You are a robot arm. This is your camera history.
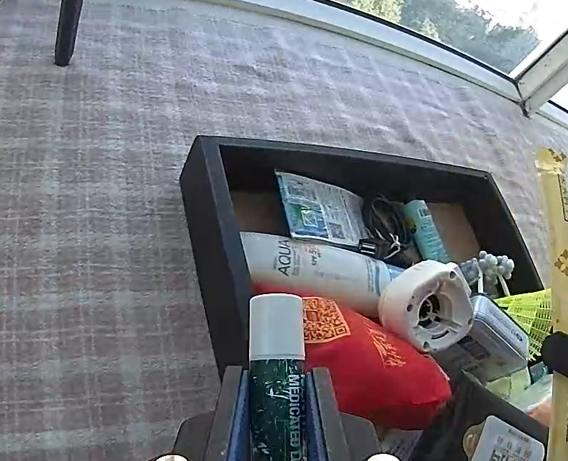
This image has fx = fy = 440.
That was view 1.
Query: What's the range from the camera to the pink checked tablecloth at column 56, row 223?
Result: About 25.1 cm
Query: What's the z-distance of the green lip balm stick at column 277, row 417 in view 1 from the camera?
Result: About 10.4 cm
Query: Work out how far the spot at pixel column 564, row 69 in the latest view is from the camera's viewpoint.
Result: About 66.8 cm
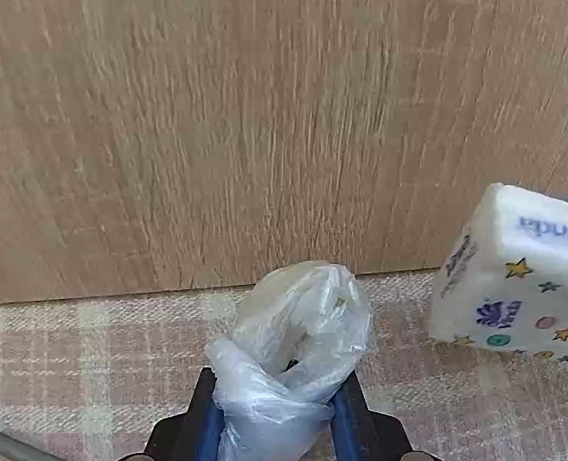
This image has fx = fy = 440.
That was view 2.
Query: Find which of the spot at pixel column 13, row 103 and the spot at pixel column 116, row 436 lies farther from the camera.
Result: The spot at pixel column 116, row 436
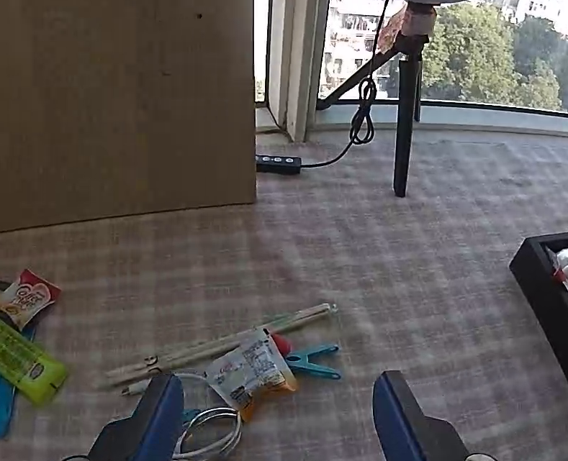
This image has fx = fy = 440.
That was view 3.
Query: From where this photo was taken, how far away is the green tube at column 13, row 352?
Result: About 32.5 cm
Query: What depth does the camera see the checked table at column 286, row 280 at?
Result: About 41.4 cm
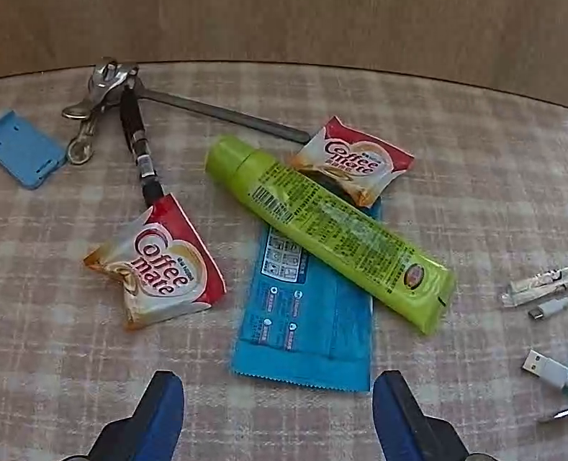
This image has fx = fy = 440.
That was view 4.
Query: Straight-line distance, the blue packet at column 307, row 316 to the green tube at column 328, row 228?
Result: About 4.9 cm
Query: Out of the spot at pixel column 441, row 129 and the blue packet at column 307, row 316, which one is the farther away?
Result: The spot at pixel column 441, row 129
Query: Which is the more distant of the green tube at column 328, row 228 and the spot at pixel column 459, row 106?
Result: The spot at pixel column 459, row 106
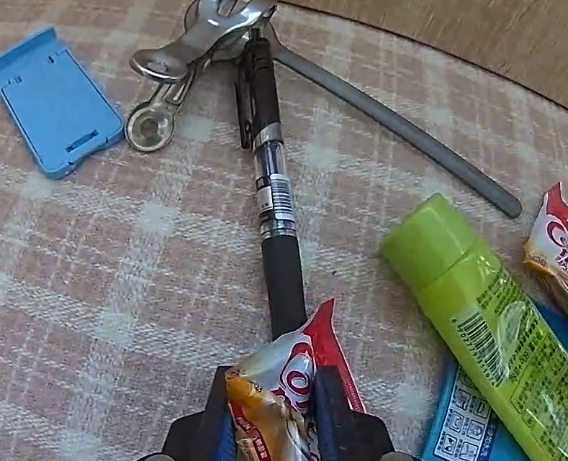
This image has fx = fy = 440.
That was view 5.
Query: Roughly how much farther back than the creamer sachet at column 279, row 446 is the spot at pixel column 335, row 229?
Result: About 5.0 cm
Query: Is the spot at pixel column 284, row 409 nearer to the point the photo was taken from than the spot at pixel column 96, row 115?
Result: Yep
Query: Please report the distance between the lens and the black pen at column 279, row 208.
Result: About 13.7 cm
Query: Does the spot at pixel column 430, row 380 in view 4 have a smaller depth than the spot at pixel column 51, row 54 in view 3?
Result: Yep
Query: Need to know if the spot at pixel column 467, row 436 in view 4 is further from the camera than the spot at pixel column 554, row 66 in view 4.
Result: Nope
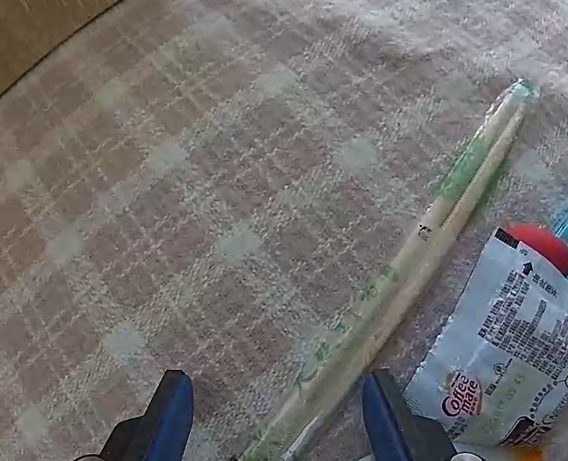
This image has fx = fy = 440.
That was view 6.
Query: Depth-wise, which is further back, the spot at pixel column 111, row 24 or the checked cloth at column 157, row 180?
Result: The spot at pixel column 111, row 24
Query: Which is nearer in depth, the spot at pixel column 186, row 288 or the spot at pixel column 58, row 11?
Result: The spot at pixel column 186, row 288
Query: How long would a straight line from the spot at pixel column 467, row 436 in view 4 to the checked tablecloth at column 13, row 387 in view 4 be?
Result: About 23.2 cm
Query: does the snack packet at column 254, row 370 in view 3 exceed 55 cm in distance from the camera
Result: Nope
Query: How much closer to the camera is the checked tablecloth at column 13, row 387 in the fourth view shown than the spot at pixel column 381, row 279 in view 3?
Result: 23.8 cm
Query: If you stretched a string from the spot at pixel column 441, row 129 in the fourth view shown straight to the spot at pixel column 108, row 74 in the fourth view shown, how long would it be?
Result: About 23.8 cm
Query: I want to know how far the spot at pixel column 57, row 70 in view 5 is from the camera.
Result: About 15.9 cm
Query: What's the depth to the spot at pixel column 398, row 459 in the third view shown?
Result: About 8.7 cm
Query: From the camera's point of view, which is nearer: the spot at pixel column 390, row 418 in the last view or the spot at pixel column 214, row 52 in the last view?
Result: The spot at pixel column 390, row 418 in the last view
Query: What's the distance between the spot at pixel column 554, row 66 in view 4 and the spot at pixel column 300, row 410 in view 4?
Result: About 34.8 cm
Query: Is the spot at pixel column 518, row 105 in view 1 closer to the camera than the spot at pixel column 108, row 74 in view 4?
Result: Nope
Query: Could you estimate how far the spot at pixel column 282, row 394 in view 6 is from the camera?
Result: About 12.2 cm
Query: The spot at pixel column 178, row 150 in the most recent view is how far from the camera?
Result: About 14.6 cm
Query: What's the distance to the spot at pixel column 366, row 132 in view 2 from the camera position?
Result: About 11.7 cm
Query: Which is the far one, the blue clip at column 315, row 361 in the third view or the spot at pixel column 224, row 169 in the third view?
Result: The spot at pixel column 224, row 169 in the third view
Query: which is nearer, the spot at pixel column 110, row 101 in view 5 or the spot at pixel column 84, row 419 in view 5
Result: The spot at pixel column 84, row 419 in view 5
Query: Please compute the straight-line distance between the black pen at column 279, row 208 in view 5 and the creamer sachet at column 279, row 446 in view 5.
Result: About 7.0 cm
